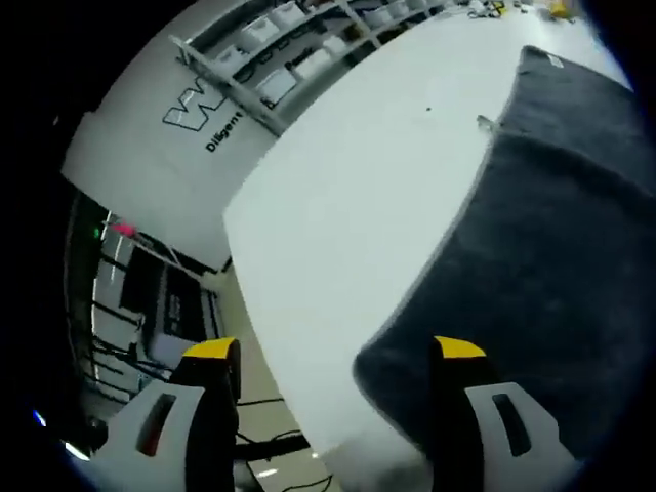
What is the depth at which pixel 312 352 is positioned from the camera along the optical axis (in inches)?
9.47

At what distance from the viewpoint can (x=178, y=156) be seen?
1.705 meters

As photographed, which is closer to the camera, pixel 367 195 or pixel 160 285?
pixel 367 195

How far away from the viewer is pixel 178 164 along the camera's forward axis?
1.736m

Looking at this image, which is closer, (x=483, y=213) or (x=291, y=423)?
(x=483, y=213)

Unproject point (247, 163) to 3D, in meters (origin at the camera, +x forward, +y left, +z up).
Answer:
(2.158, 0.933, 0.903)

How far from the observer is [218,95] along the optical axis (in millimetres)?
1651

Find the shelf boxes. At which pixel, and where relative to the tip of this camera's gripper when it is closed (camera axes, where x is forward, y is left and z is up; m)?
(313,64), offset (1.536, 0.193, 1.918)

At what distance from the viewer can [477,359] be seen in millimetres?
73

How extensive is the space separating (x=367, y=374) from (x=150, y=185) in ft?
8.172

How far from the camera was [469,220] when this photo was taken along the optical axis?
185 millimetres

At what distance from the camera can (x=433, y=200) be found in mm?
229

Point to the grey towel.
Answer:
[533,256]

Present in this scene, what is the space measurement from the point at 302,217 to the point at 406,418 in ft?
1.101

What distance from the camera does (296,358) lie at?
25.1 cm

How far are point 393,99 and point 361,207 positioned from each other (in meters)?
0.295

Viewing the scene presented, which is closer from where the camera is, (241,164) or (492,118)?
(492,118)

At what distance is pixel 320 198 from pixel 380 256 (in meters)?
0.177

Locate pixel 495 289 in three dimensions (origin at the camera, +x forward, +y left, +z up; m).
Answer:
(0.145, -0.140, -0.038)
